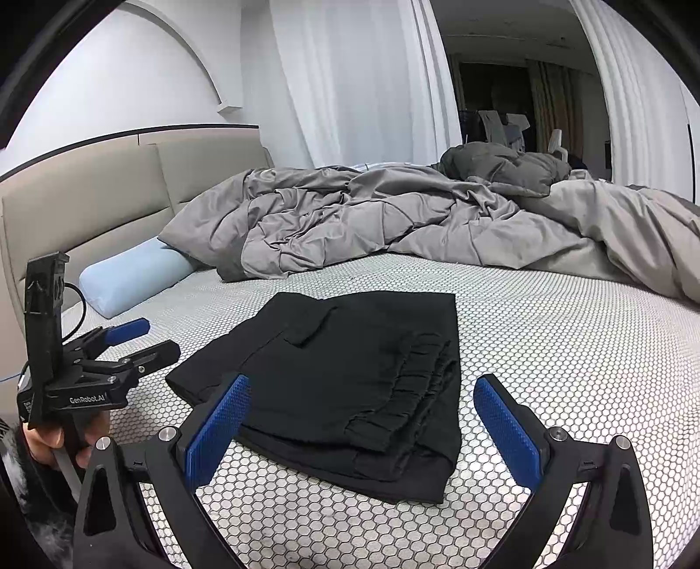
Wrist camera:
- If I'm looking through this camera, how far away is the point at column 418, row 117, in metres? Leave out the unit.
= 1.591
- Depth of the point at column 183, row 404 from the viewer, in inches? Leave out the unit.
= 9.7
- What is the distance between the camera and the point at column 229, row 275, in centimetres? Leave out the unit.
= 68.0
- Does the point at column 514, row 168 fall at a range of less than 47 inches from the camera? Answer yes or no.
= yes
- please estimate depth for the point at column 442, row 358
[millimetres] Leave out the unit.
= 270
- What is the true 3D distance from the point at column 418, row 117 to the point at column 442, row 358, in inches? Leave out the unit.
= 76.3
